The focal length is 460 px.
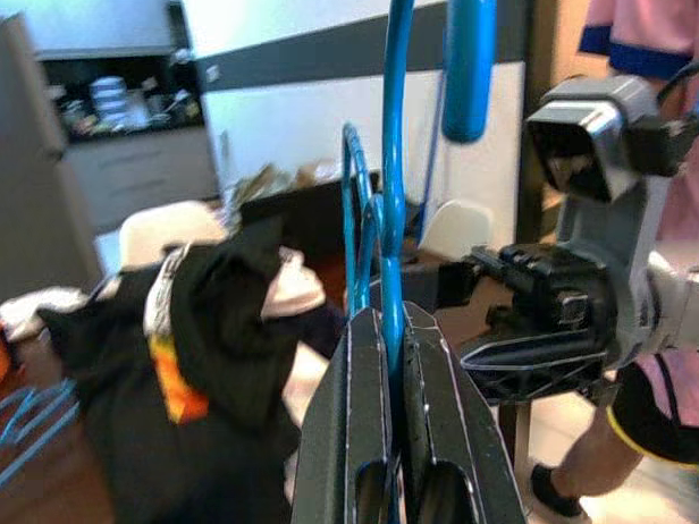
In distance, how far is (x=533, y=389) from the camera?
7.35 inches

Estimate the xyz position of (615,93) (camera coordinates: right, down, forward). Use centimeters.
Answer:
(10.2, -6.5, 17.6)

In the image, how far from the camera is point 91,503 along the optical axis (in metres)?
0.415

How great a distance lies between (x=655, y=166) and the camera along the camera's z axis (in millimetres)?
171

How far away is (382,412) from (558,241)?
0.647 feet

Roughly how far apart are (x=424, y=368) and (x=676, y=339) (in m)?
0.203

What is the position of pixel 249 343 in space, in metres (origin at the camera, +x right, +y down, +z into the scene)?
(-0.086, 0.069, 0.395)

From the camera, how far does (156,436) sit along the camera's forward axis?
14.18 inches

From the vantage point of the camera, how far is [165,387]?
1.266 ft

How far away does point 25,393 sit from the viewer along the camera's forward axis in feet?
1.852

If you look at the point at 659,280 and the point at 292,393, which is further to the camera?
the point at 292,393

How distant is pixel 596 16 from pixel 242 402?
2.168 ft

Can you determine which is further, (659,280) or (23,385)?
(23,385)

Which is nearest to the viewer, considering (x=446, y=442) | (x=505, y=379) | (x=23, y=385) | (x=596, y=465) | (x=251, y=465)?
(x=446, y=442)

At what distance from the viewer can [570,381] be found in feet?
0.639

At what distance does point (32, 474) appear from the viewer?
0.446 m

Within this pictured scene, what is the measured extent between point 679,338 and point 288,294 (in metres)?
0.304

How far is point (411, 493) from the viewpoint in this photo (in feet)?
0.221

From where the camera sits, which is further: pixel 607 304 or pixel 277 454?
pixel 277 454

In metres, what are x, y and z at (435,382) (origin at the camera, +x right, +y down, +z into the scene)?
(0.014, 0.020, 0.077)

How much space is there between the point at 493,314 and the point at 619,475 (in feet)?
2.827

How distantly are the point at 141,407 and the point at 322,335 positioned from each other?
0.557 ft

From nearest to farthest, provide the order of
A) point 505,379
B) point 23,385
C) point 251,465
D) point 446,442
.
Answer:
1. point 446,442
2. point 505,379
3. point 251,465
4. point 23,385
